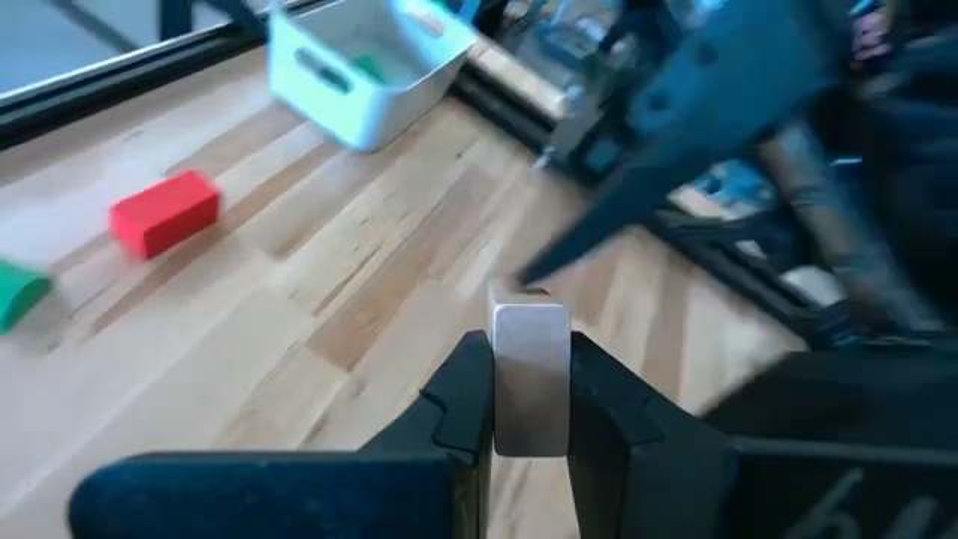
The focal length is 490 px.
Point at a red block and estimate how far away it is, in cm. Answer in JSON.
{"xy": [168, 211], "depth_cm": 31.7}
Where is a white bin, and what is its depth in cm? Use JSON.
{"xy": [404, 32], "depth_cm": 57.0}
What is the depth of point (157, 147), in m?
0.38
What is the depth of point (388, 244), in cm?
42.0
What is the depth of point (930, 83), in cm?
10.9
